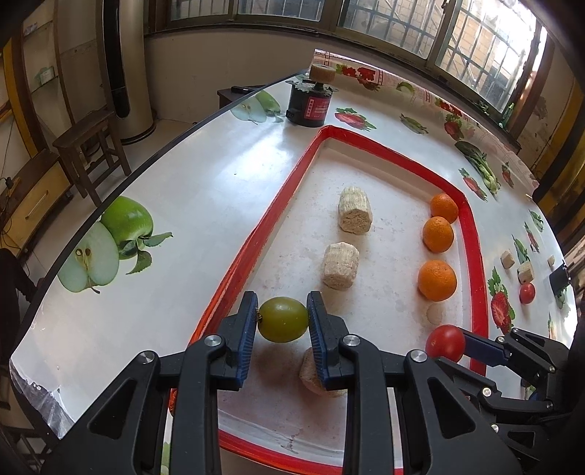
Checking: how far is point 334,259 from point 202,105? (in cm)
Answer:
179.9 centimetres
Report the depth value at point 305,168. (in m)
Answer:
0.200 metres
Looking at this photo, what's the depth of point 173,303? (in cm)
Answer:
13.2 centimetres
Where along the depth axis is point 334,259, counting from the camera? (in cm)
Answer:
14.5 centimetres
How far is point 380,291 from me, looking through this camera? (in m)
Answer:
0.159 metres
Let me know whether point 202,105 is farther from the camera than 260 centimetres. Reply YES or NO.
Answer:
NO
